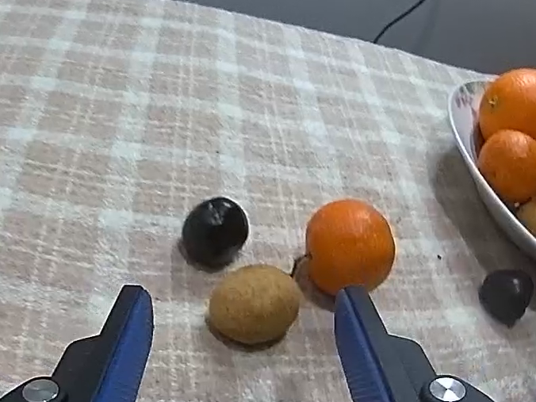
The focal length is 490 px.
Input: Up or down: where is the plate at 462,105 in the image relative to the dark fruit at 216,230?
Output: up
Input: quick depth q: does the plate at 462,105 need to go farther from the cam or closer to the cam to get to the dark fruit at 216,230?
Output: closer
Input: State whether the plate at 462,105 lies to the right or left of the dark fruit at 216,230 as seen in the image.
Output: right
